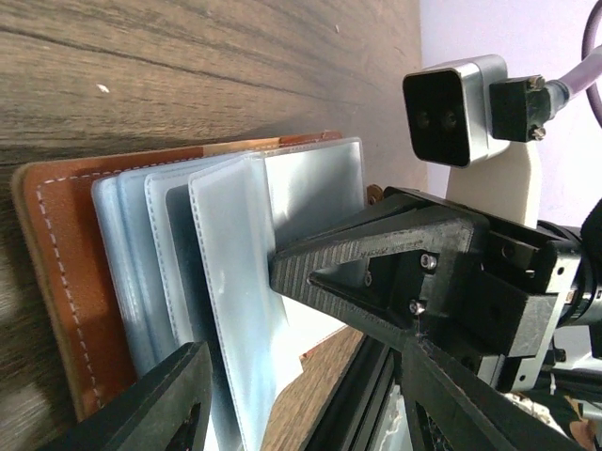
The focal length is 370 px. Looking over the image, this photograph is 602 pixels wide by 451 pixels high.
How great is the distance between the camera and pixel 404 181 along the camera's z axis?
1.506ft

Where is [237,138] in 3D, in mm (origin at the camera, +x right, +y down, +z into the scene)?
(-26, -35, 142)

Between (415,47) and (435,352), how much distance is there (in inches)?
22.88

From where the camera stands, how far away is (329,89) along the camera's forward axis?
0.761 feet

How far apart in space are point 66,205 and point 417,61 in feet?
1.94

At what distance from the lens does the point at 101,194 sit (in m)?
0.08

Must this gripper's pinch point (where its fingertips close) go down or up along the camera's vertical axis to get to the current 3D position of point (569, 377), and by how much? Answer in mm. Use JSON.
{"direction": "down", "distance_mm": 248}

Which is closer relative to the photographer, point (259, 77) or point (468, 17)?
point (259, 77)

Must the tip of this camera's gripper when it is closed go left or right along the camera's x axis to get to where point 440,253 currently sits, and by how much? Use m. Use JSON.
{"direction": "right", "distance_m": 0.052}

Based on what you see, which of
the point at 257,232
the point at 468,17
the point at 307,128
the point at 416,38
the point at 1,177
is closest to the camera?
the point at 1,177

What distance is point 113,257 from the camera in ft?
0.27

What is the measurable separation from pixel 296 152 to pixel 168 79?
0.190 ft

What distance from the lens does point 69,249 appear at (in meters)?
0.08

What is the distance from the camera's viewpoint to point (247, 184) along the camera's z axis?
0.12 m

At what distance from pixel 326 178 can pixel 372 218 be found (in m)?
0.03

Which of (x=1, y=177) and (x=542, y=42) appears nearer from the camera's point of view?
(x=1, y=177)

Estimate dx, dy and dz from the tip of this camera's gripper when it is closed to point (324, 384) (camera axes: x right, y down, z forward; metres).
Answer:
(0.011, 0.059, 0.124)

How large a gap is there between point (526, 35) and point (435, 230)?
63.9cm

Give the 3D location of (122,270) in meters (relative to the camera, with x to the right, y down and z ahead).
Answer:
(-0.041, 0.009, 0.083)

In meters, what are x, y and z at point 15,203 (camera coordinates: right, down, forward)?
(-0.058, -0.005, 0.073)

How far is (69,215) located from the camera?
0.260 ft

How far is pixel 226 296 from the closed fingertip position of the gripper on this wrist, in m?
0.03

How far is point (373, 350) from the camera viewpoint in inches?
13.16

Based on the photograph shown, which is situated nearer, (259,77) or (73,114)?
(73,114)

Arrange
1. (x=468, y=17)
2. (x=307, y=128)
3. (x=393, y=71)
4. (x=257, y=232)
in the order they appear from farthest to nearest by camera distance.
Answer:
1. (x=468, y=17)
2. (x=393, y=71)
3. (x=307, y=128)
4. (x=257, y=232)

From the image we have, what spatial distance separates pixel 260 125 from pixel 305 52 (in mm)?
70

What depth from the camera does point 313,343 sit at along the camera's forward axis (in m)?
0.17
